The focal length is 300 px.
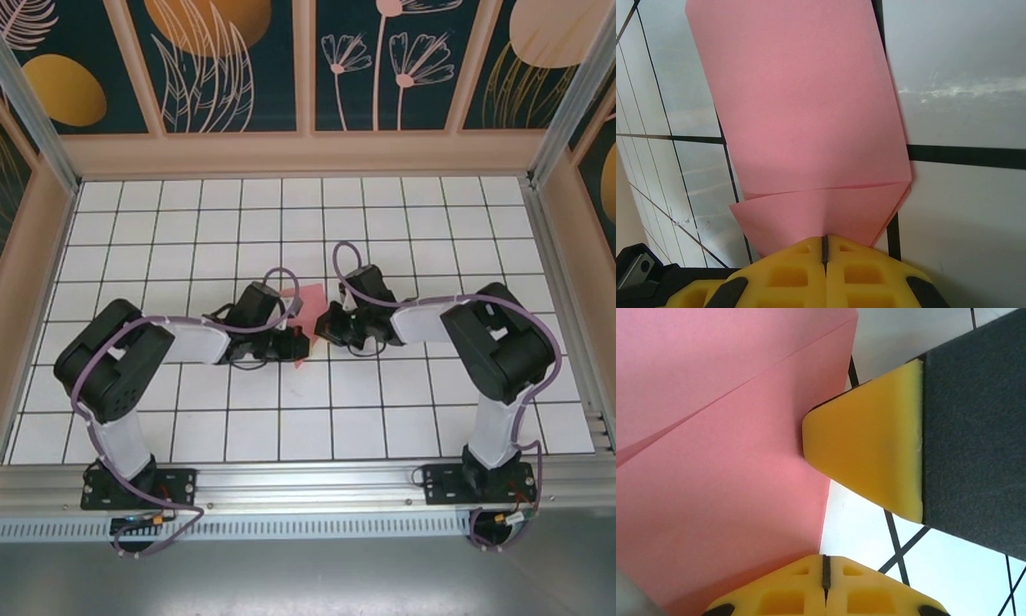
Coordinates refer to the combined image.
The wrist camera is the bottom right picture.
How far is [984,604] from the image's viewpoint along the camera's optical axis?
0.178 metres

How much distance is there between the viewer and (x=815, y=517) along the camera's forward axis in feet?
0.312

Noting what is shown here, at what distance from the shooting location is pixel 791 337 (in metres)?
0.088

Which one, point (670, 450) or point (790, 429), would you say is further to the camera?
point (790, 429)

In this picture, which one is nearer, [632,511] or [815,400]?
[632,511]

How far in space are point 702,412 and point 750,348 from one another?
2.2cm

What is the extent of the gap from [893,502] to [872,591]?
0.076ft

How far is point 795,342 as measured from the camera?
0.088 m

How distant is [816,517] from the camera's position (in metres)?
0.095

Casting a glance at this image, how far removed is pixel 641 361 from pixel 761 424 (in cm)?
3.1

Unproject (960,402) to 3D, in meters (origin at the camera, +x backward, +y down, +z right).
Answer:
(-0.057, -0.012, 0.027)

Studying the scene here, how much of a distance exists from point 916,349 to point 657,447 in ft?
0.353

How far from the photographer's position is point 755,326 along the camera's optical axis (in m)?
0.080

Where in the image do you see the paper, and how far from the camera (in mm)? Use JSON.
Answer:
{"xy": [711, 432], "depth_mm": 73}

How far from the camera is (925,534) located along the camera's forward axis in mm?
136

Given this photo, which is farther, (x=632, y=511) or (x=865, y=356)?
(x=865, y=356)

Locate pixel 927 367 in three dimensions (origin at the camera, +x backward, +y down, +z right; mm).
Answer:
(-58, -19, 21)

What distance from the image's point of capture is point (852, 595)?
0.071 m
